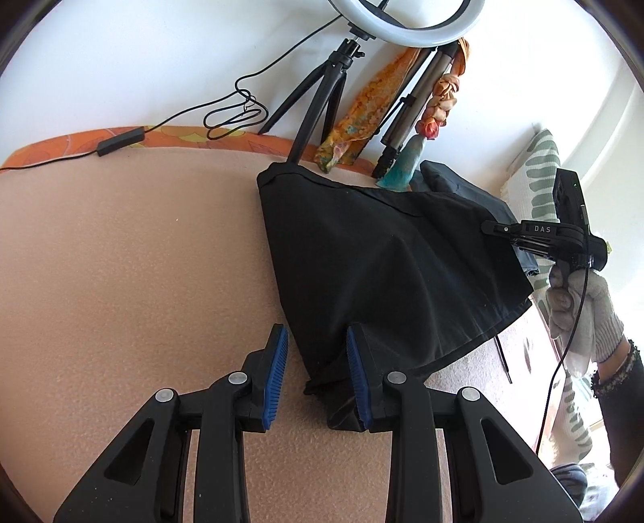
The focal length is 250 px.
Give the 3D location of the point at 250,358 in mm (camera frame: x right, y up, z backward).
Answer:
(-26, -37, -89)

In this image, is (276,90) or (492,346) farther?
(276,90)

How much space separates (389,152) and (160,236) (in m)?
0.350

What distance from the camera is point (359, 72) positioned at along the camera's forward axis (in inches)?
11.83

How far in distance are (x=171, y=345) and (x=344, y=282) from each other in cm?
12.4

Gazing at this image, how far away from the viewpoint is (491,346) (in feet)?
0.860

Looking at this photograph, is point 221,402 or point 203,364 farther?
point 203,364

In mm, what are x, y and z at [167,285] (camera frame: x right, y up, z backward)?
(-106, -14, -152)

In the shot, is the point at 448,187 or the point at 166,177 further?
the point at 448,187

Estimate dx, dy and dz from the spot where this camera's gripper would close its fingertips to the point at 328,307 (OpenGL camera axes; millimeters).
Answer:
(8, 8, -27)

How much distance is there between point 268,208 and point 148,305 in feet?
0.458

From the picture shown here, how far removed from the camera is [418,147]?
0.346 metres

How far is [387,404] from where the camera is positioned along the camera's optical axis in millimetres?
67

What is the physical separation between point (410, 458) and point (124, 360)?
0.156m

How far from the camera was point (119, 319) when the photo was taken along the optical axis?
0.122 m

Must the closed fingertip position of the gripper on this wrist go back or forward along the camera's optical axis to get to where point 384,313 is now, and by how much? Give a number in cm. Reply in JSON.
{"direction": "forward", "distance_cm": 3.8}

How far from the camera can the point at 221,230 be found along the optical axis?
0.203 metres

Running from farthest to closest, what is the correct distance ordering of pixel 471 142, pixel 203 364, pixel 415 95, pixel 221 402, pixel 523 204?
pixel 523 204, pixel 471 142, pixel 415 95, pixel 203 364, pixel 221 402

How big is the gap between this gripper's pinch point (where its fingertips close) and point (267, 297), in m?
0.064

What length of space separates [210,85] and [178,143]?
4.00 inches

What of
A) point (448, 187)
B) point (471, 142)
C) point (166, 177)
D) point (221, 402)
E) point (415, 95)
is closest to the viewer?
point (221, 402)

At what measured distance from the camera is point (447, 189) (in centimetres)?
36.2

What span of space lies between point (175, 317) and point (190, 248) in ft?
0.202

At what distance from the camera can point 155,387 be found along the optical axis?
0.360 ft

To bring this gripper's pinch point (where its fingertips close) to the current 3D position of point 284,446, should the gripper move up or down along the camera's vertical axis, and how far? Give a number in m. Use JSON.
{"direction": "down", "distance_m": 0.076}

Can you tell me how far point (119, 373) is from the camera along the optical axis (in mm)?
102

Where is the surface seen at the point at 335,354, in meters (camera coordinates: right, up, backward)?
(0.012, -0.055, -0.146)
